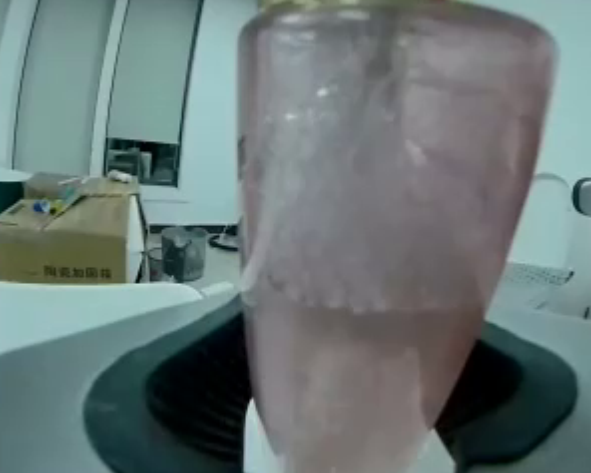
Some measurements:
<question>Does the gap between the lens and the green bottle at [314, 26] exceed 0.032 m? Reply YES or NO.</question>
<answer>No green bottle in view, so I can't say.</answer>
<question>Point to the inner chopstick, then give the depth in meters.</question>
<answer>No inner chopstick in view, so I can't say.</answer>
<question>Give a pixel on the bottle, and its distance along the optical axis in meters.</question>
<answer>[384, 234], 0.069 m</answer>
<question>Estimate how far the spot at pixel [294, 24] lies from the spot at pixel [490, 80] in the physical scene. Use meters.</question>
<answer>~0.049 m.</answer>
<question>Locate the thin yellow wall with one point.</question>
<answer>I don't see the thin yellow wall anywhere in the frame.</answer>
